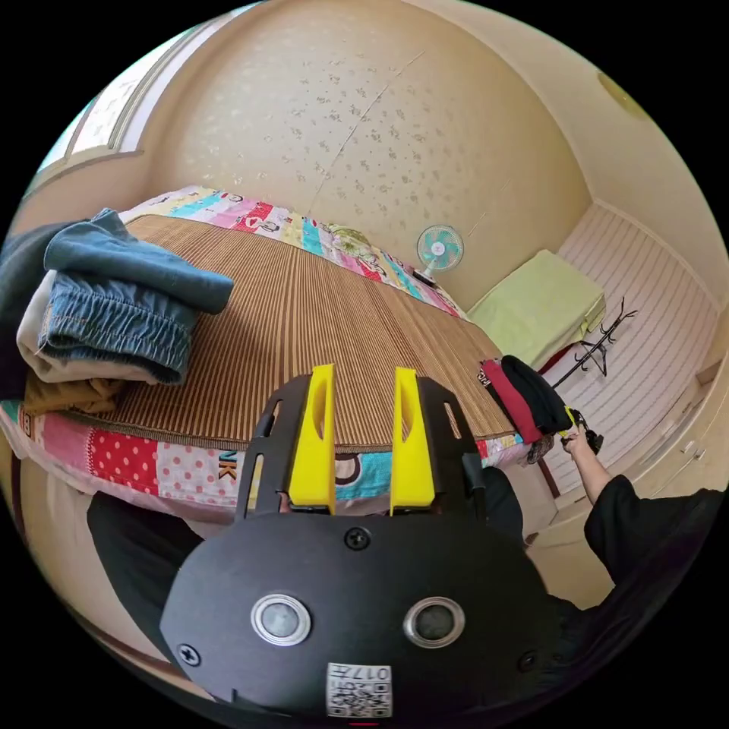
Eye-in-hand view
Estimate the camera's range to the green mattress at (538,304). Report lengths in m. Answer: That's 1.801 meters.
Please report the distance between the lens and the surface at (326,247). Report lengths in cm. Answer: It's about 106.0 centimeters away.
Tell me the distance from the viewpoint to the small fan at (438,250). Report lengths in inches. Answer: Close to 59.0 inches.
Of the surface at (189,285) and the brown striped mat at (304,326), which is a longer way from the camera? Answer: The farther one is the brown striped mat at (304,326).
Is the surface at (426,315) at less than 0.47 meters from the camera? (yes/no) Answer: no
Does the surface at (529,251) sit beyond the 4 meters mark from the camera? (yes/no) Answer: no
